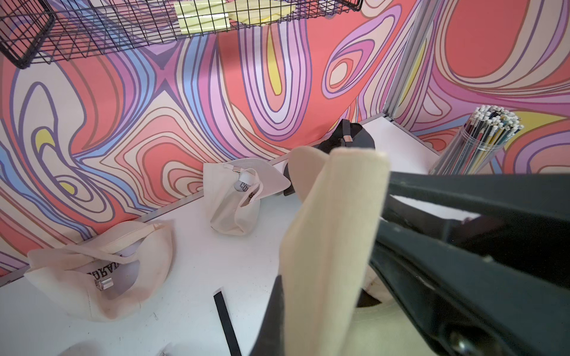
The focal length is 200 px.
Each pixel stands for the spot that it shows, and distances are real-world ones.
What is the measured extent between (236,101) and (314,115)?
0.254 m

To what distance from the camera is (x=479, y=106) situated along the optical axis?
21.19 inches

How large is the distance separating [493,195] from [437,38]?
2.352ft

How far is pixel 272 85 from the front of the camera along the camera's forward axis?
490mm

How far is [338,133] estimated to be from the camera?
54.3cm

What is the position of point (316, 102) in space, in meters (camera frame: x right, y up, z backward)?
(0.089, 0.200, -0.590)

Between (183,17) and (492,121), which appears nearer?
(183,17)

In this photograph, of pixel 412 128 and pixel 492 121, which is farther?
pixel 412 128

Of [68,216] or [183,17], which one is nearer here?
[183,17]

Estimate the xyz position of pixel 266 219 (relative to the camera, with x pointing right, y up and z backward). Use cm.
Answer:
(-4.9, -10.1, -48.6)

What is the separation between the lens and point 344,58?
54.5 cm

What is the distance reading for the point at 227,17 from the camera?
0.208 meters

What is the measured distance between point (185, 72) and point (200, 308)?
0.422m

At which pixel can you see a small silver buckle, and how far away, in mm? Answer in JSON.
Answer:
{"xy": [107, 282], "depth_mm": 386}

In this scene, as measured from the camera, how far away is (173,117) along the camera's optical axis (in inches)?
16.56

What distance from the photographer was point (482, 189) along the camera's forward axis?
7.3 centimetres

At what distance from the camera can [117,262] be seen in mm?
409

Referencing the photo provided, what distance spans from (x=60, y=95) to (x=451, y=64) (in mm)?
879
